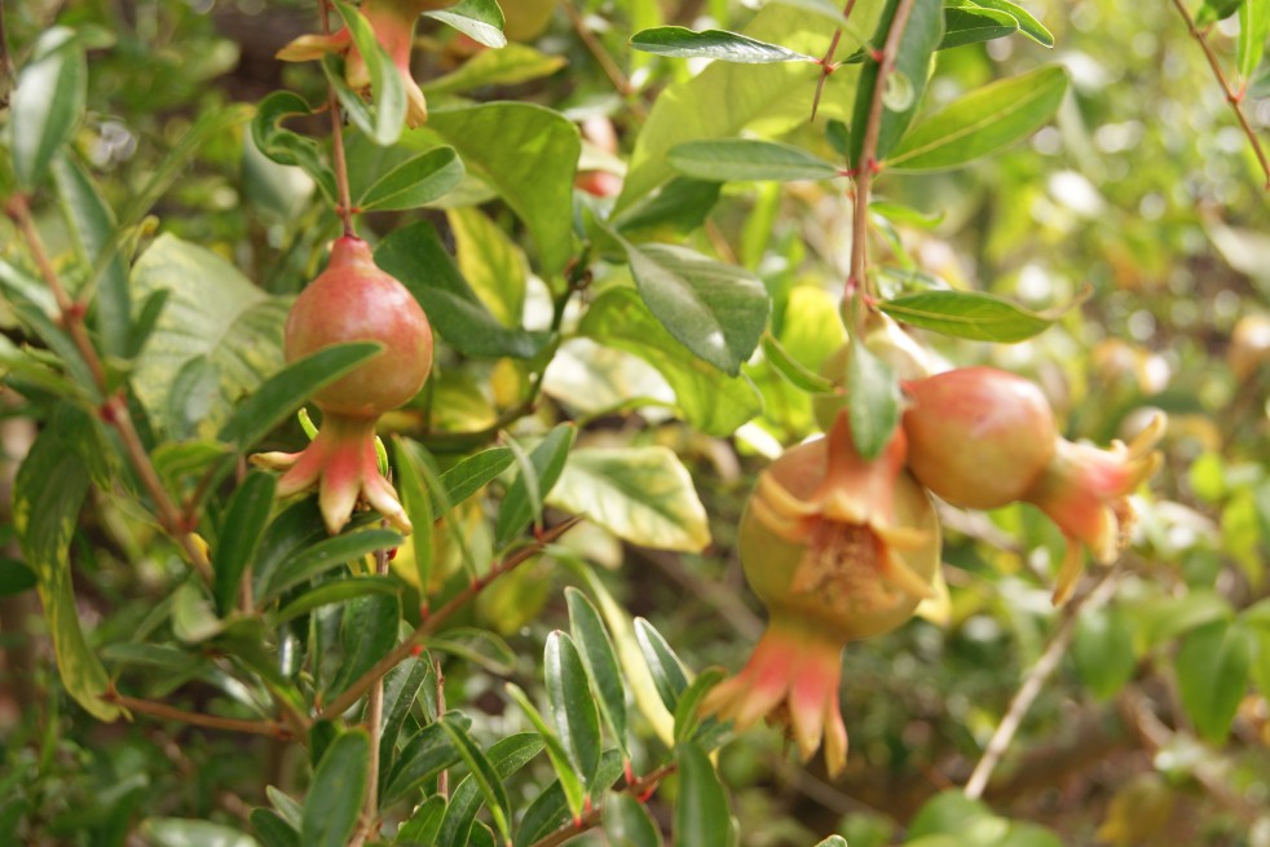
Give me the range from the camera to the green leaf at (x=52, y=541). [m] 0.428
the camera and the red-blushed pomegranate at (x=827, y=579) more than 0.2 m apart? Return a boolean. true
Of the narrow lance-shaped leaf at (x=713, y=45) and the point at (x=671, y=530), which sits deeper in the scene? point at (x=671, y=530)
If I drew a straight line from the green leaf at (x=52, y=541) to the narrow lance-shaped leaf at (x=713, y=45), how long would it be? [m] 0.194
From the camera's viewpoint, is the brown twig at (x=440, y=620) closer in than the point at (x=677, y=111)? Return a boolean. true
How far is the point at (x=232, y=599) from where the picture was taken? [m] 0.362
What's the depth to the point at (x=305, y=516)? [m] 0.389
